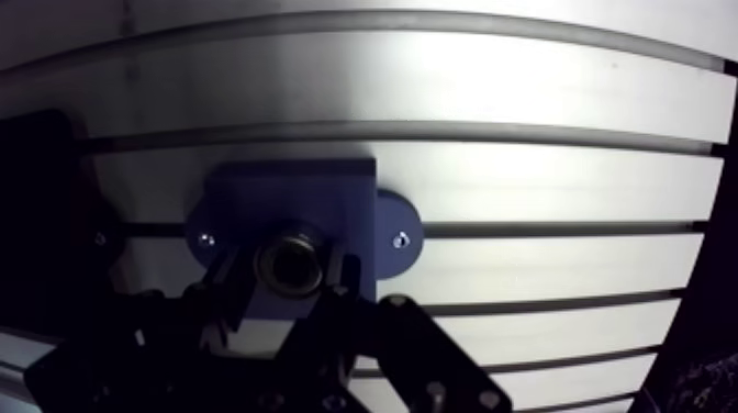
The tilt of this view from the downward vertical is 24 degrees.
